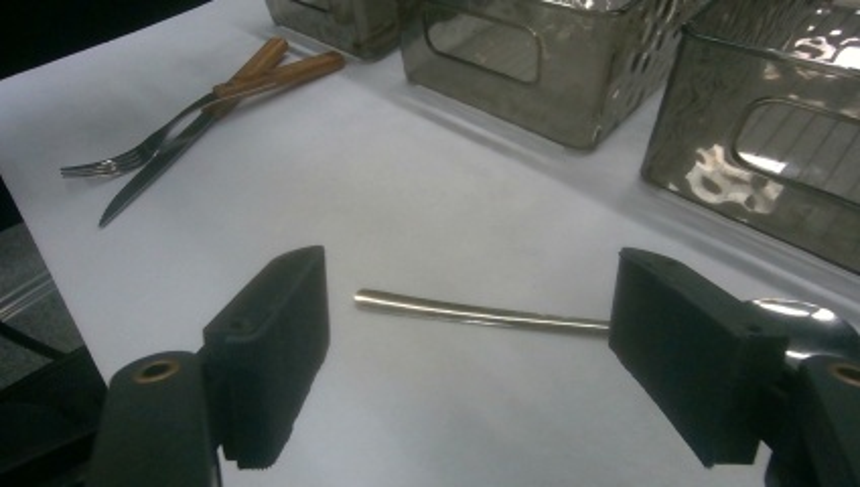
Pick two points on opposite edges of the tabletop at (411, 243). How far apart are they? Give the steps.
True size ≈ 38.0 cm
Opposite edges: (39, 243), (783, 243)
Apparent size = 783 − 39 = 744 px
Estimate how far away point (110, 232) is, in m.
0.25
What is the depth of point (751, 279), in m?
0.18
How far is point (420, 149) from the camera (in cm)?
26.5
